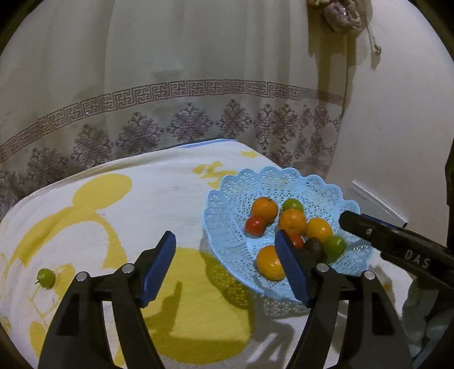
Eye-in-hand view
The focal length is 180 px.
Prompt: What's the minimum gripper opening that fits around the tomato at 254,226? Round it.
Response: Somewhere near 3 cm.

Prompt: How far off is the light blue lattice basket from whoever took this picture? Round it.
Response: About 23 cm from the camera.

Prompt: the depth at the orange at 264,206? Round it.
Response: I'd say 23 cm.

